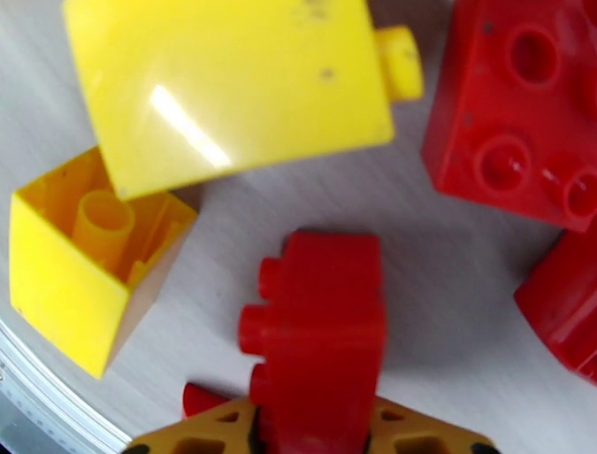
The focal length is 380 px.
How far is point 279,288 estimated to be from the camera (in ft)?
0.208

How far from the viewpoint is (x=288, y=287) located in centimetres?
6.4

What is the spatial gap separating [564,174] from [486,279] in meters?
0.040

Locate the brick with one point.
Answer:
(322, 327)

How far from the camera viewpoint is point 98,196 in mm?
67

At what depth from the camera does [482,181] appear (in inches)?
1.83

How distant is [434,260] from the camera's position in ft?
0.258

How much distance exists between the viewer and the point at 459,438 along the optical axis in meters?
0.061

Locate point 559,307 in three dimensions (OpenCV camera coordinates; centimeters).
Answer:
(5.3, 1.7, 6.1)

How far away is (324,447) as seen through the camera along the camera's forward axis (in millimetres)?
68

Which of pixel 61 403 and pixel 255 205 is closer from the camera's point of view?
pixel 255 205

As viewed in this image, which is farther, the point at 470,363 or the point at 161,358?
the point at 161,358

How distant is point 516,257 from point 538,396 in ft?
0.202

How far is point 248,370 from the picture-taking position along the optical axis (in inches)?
4.20

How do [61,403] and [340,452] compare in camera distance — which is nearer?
[340,452]

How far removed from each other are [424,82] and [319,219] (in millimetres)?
36

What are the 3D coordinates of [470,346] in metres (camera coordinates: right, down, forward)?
(0.046, 0.032, 0.088)
